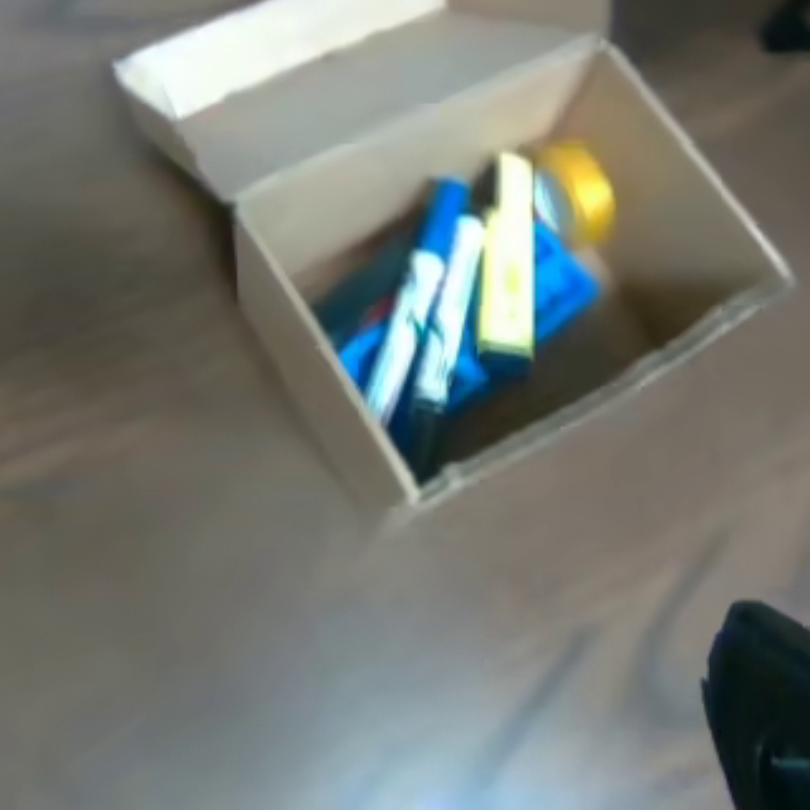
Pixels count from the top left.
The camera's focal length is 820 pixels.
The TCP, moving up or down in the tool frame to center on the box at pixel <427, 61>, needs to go 2.5 centimetres up.
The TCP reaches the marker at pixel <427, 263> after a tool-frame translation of 4.9 centimetres right, 5.8 centimetres down and 29.5 centimetres forward.
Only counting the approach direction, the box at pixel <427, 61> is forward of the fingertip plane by 36.2 centimetres.
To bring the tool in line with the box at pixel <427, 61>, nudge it right.
